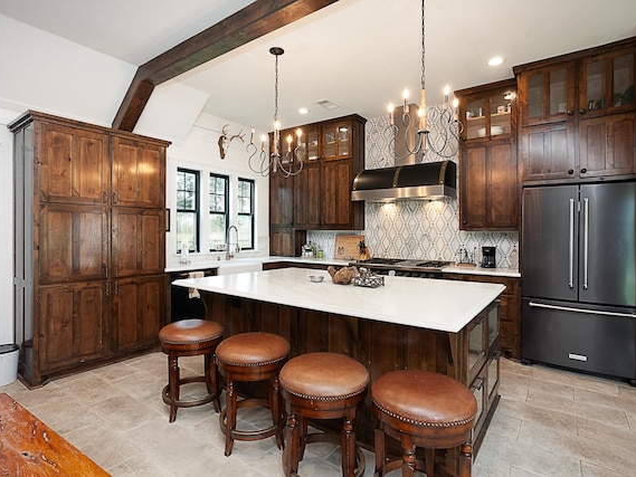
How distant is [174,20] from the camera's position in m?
2.90

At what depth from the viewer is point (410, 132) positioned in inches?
194

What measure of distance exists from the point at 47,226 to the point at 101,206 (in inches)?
20.4

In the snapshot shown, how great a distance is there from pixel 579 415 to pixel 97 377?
4.24 metres

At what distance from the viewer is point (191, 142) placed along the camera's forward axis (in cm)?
510

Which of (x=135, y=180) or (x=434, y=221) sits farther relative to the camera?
(x=434, y=221)

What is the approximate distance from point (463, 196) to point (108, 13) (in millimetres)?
4103

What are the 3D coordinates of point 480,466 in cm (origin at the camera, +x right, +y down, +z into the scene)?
(98, 138, 214)

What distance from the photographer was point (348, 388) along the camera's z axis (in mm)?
1734

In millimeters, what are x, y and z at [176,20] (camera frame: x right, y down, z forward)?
(-1181, -1813, 2896)

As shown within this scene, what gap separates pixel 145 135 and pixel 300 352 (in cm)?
349

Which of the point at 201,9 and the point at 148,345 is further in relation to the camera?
the point at 148,345

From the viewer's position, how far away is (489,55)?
141 inches

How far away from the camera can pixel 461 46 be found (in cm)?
338

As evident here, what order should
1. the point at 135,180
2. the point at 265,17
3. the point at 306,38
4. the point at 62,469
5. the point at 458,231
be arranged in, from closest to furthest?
the point at 62,469 → the point at 265,17 → the point at 306,38 → the point at 135,180 → the point at 458,231

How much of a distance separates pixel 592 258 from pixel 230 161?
4.88 m

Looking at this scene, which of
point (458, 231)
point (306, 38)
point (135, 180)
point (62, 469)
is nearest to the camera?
point (62, 469)

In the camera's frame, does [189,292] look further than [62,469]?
Yes

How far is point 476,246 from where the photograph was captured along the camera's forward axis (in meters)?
4.71

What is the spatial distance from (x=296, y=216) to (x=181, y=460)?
14.1 feet

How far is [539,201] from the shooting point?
3719 millimetres

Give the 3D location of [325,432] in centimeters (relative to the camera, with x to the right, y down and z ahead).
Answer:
(5, 131, 236)

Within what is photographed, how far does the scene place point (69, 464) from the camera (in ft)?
4.86
